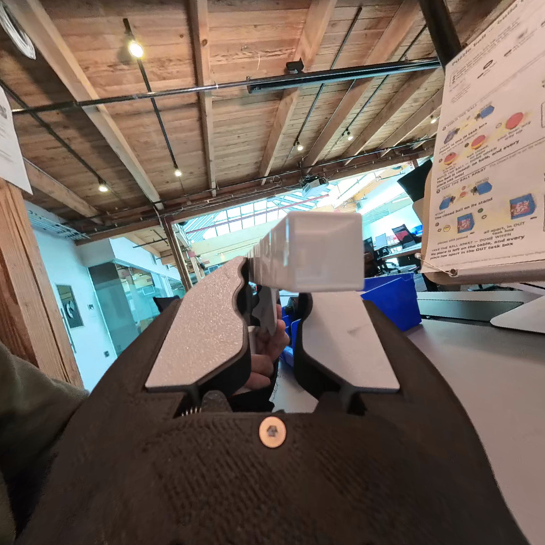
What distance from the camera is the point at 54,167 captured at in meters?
3.352

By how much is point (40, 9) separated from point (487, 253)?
307.0cm

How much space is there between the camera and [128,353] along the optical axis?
7.1 cm

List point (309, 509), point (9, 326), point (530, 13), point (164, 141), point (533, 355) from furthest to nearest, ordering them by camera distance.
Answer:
point (164, 141) → point (9, 326) → point (530, 13) → point (533, 355) → point (309, 509)

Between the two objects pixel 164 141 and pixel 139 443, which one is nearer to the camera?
pixel 139 443

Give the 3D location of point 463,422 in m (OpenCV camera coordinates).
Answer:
(0.046, 0.036, 0.056)

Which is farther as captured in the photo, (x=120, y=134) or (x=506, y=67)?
(x=120, y=134)

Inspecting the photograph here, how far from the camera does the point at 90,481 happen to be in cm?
4.5

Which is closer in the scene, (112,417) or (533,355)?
(112,417)

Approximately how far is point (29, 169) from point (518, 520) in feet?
15.766

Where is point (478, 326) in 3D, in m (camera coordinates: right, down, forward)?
(0.335, 0.088, 0.374)

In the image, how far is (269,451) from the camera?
4.7 centimetres

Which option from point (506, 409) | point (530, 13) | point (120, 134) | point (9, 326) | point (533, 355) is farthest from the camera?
point (120, 134)

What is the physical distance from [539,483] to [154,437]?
0.807 feet

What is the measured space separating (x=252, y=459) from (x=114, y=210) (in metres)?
6.158

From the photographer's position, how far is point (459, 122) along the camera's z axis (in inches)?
15.29

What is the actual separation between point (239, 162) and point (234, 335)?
5358mm

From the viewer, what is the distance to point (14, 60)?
6.617 feet

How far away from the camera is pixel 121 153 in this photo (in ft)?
10.410

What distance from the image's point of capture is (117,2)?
188.9 cm

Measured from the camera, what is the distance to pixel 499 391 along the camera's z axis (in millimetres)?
232

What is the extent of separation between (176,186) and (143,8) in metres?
3.151

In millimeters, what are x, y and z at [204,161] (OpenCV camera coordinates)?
(-1323, -2147, 4395)
